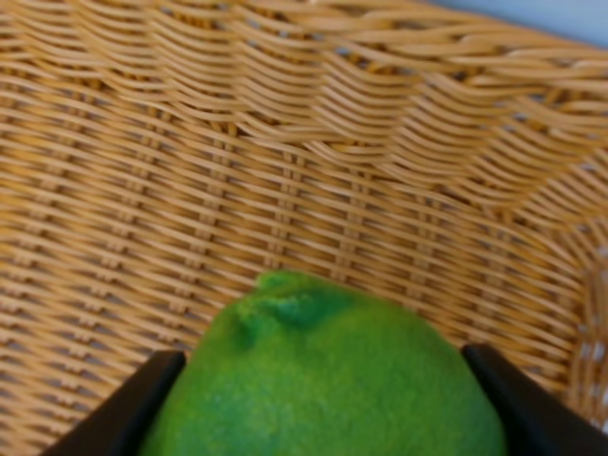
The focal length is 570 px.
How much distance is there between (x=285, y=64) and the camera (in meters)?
0.155

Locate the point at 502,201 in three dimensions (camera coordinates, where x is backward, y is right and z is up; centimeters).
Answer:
(-18.8, 6.5, 1.0)

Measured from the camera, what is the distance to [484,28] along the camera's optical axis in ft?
0.432

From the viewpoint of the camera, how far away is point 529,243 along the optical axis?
19.2 centimetres

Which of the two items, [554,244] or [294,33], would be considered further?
[554,244]

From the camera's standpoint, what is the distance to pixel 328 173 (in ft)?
0.615

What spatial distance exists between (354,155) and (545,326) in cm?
8.6

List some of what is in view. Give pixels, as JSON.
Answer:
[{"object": "round green citrus fruit", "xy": [324, 379]}]

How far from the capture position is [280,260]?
7.39 inches

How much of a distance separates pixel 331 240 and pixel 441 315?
0.143 ft

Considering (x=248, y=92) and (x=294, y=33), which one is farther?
(x=248, y=92)

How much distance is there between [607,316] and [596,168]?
5.2 cm

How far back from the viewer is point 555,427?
9.5 centimetres

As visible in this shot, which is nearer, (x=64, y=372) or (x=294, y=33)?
(x=294, y=33)

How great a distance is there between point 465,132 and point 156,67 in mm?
94

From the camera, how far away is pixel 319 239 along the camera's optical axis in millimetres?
189

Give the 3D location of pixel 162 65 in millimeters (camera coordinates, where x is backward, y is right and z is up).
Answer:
(-171, -41, 50)

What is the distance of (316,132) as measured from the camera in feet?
0.581
